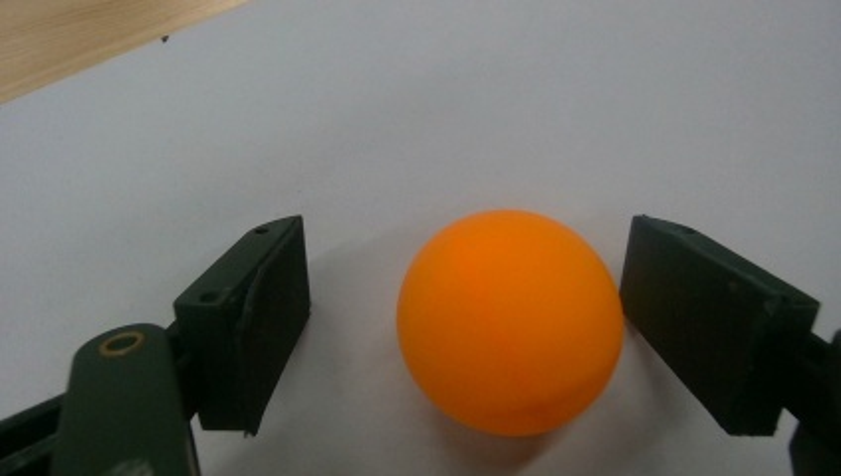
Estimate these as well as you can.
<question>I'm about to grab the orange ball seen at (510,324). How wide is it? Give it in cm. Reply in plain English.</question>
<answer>Edge to edge, the orange ball seen at (510,324) spans 3.9 cm.</answer>
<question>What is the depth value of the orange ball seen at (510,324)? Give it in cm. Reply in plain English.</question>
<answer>Measured from the camera, the orange ball seen at (510,324) is 6.8 cm away.</answer>
